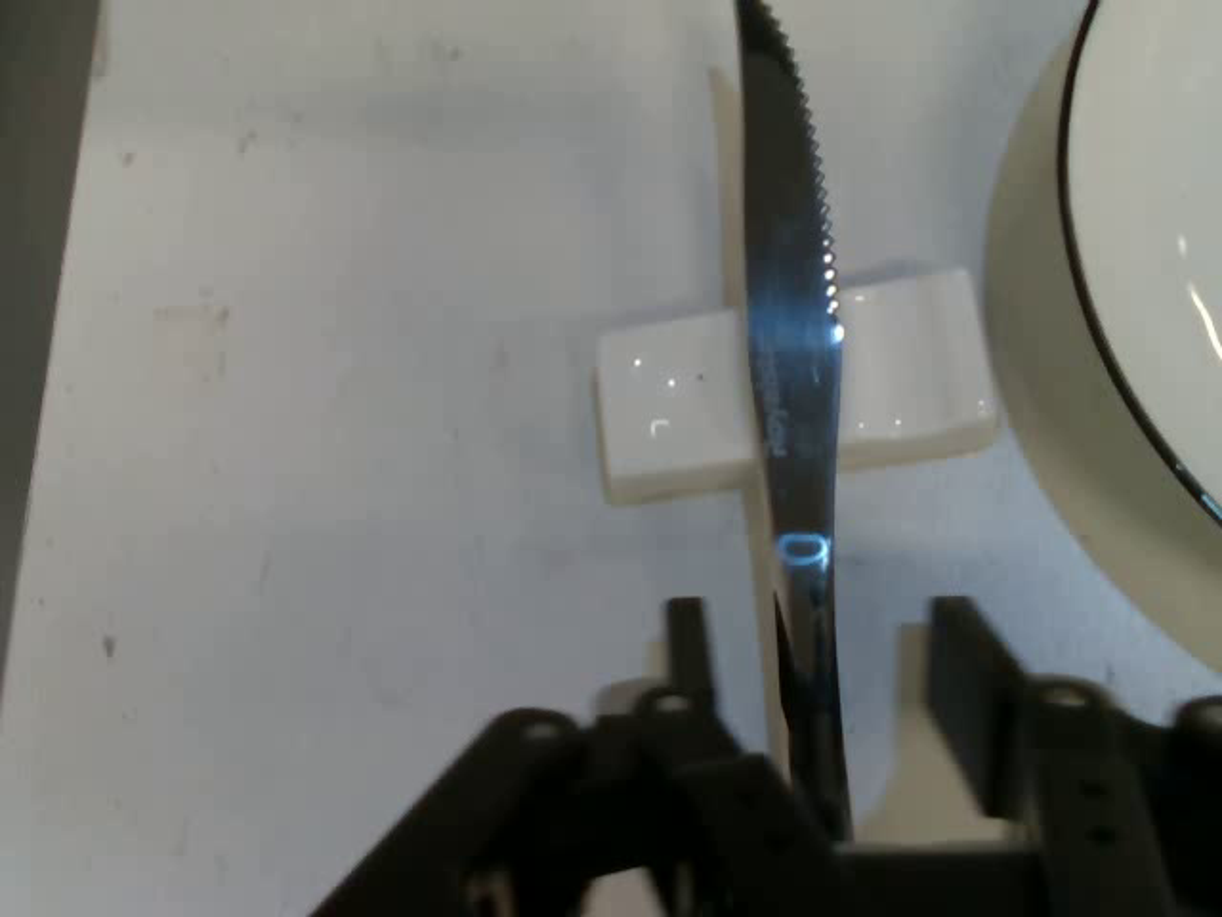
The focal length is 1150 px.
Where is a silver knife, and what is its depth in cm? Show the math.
Location: (795, 333)
Edge pixels: (759, 420), (837, 417)
Apparent span = √((837 - 759)² + (420 - 417)²) = 78 px
Physical span ≈ 1.5 cm
Depth = focal length · physical span / apparent span = 1150 · 1.5 / 78 = 22.1 cm
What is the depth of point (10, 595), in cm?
27.0
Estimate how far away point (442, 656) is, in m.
0.24
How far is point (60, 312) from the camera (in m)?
0.28
